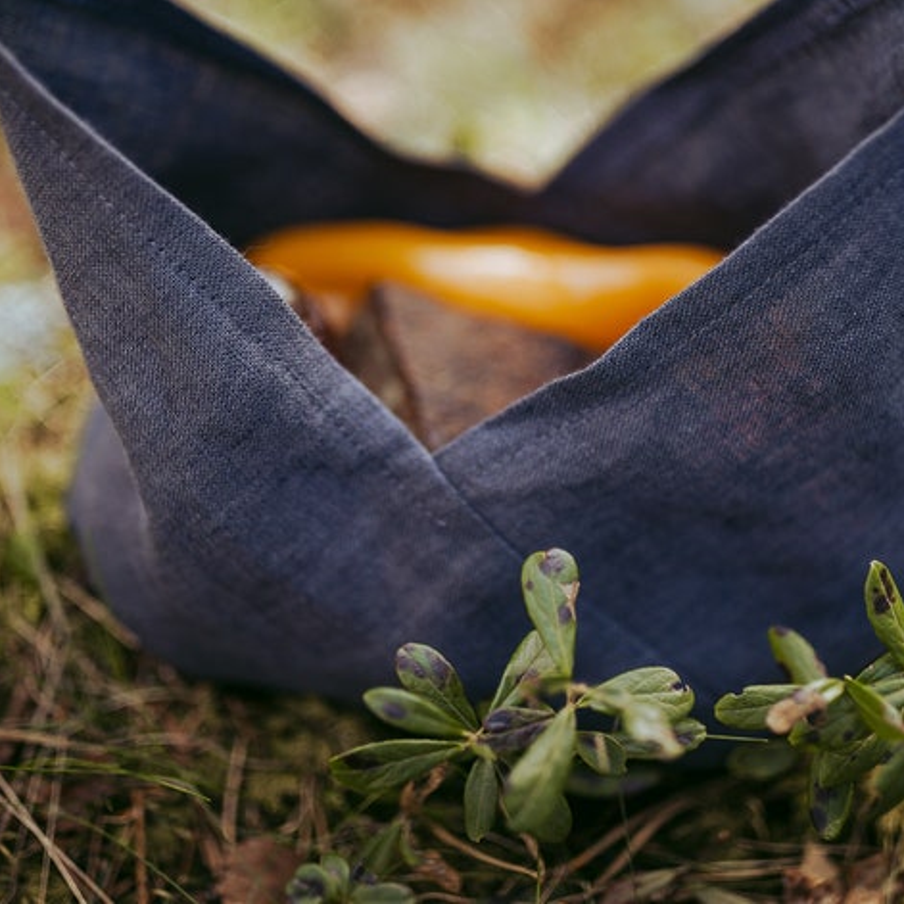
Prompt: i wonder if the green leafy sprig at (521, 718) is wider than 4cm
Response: Yes

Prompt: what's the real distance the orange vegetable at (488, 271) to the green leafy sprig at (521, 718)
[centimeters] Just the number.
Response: 14.9

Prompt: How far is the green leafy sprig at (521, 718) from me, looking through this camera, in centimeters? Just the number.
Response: 26.7

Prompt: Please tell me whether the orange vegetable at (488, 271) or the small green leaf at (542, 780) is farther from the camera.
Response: orange vegetable

